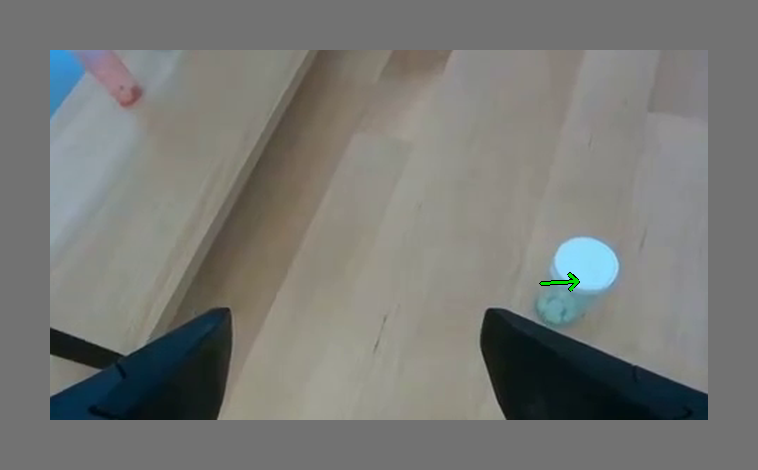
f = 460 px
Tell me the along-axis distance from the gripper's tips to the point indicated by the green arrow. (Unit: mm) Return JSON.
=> {"value_mm": 92}
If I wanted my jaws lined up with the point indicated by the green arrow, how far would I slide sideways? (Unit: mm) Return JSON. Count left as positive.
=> {"left_mm": -109}
